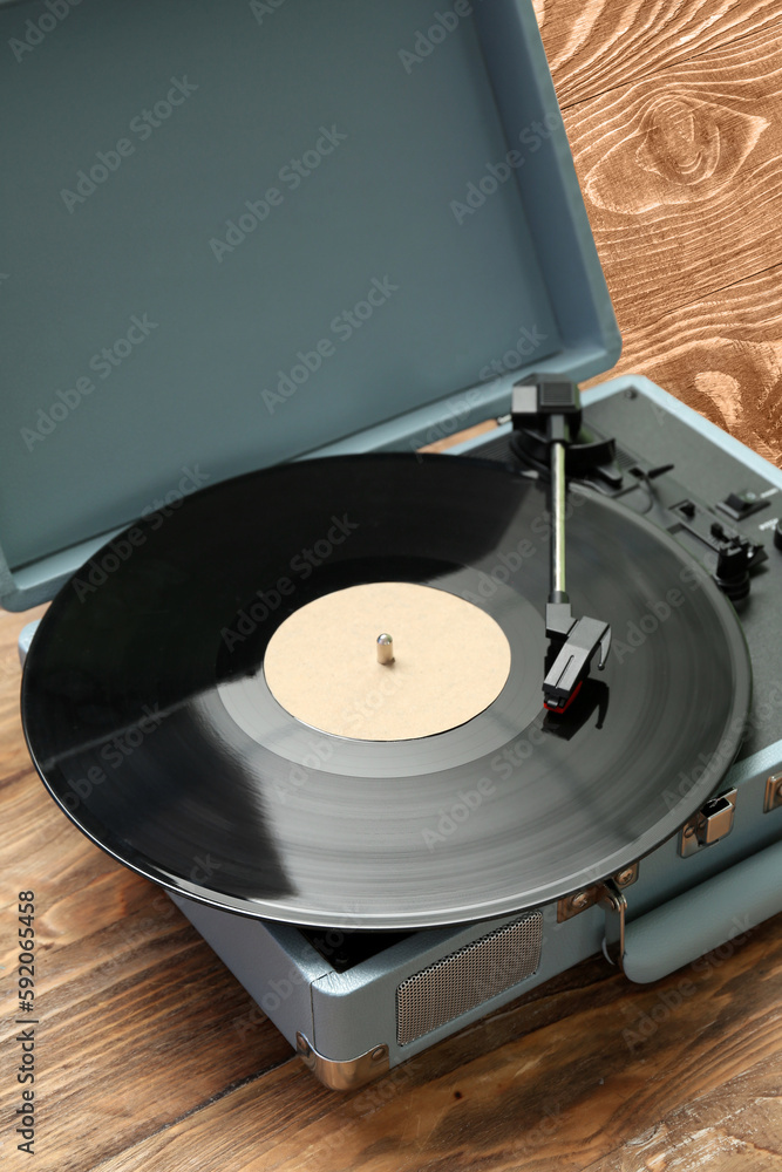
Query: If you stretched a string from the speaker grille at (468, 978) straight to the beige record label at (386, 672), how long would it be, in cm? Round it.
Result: about 14 cm
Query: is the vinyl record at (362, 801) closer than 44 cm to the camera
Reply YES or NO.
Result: NO
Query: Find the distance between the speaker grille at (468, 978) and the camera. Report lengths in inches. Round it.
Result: about 28 in
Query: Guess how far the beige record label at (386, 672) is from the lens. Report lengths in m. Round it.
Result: about 0.78 m
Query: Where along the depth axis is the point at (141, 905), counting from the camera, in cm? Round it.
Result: about 79 cm
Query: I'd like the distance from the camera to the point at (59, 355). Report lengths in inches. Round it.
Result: about 33 in
